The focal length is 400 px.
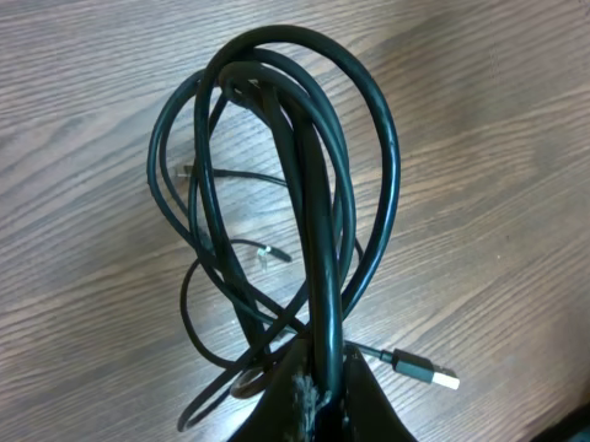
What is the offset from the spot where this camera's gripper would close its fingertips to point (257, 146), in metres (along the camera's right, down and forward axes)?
(-0.040, -0.099, 0.262)

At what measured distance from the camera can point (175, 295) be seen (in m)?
0.35

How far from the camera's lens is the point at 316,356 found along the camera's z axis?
0.261ft

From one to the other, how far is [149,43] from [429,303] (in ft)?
1.16

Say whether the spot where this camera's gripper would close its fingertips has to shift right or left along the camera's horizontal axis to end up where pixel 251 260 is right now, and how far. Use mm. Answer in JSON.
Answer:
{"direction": "left", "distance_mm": 46}

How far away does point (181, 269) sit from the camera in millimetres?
351

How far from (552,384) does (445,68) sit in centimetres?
38.8

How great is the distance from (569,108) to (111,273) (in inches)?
19.76

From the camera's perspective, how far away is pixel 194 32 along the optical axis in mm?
341

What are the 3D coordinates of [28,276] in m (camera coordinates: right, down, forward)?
(-0.204, 0.043, 0.327)

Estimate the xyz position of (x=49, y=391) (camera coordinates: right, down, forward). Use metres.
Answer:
(-0.194, 0.136, 0.335)

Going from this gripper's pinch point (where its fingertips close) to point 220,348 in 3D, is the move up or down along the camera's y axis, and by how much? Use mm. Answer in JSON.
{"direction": "down", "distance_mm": 79}

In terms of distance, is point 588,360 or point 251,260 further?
point 588,360

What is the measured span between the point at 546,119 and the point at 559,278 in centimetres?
18.4

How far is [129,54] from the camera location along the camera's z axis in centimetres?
33.3

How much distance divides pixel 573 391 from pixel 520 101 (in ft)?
1.16

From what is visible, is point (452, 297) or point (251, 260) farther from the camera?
point (452, 297)

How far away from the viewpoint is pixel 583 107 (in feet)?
1.41

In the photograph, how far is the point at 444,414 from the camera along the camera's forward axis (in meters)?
0.41

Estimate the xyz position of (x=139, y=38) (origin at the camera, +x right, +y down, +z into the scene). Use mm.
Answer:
(-124, -147, 333)

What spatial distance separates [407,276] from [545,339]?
0.20 meters

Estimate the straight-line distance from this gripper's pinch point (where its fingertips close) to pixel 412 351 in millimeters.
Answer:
342

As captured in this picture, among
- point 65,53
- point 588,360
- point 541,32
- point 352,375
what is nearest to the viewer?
point 352,375

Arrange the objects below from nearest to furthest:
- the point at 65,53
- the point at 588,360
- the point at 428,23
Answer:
the point at 65,53
the point at 428,23
the point at 588,360

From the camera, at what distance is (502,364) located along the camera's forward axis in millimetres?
428

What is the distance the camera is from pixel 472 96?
1.311ft
